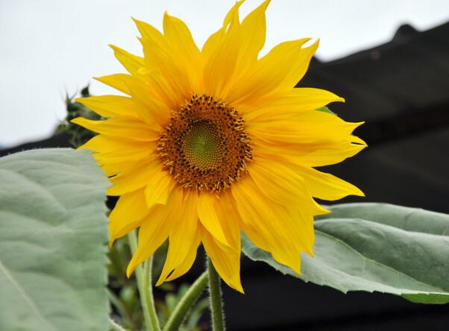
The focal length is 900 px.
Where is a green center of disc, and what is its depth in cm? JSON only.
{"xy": [203, 144], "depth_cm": 54.4}
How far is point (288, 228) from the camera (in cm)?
48.2
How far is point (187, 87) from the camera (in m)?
0.502
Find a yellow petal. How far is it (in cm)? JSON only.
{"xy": [303, 130], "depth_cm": 49.5}
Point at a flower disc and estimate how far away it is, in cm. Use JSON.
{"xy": [205, 144], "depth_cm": 54.7}
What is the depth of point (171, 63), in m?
0.479
